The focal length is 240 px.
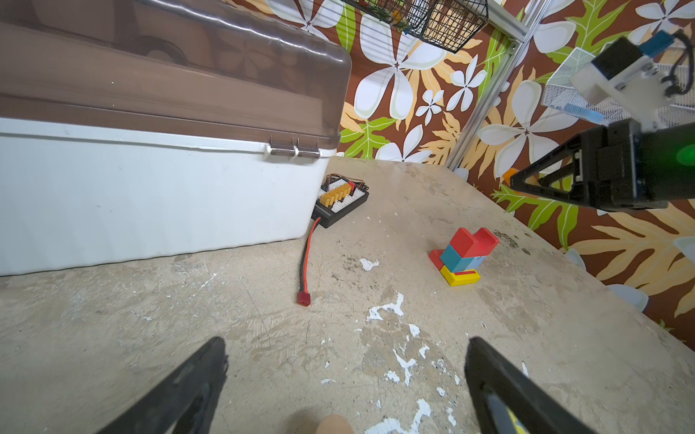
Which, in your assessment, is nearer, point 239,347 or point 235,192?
point 239,347

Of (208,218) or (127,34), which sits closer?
(127,34)

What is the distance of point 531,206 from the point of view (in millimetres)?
703

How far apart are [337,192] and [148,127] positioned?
286 millimetres

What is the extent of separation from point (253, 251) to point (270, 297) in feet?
0.217

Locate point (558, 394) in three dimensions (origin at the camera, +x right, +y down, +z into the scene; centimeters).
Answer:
(24.4, 19.3, 27.7)

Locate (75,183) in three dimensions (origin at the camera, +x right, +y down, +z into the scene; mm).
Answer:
(-195, -21, 174)

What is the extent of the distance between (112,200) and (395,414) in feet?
0.946

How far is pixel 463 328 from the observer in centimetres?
30.8

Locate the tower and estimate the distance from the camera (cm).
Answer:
(461,259), 35.1 cm

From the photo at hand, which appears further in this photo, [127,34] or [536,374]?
[536,374]

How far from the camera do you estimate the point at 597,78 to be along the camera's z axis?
0.230 metres

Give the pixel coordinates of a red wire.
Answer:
(306,260)

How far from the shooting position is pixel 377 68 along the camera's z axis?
1.867 feet

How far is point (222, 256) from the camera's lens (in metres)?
0.279

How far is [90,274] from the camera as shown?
22.1 cm

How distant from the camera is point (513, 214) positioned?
744mm

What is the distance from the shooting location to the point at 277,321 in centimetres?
24.1

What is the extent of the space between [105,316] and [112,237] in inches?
2.41
